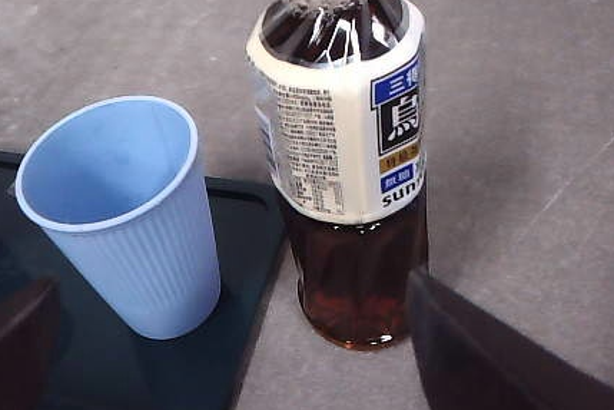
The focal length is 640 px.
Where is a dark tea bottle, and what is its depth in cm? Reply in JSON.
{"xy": [342, 135], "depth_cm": 21.5}
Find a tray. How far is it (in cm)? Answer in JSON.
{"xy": [136, 386], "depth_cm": 31.5}
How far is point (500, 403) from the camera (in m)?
0.087
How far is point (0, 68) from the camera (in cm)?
55.0
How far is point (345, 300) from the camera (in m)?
0.289
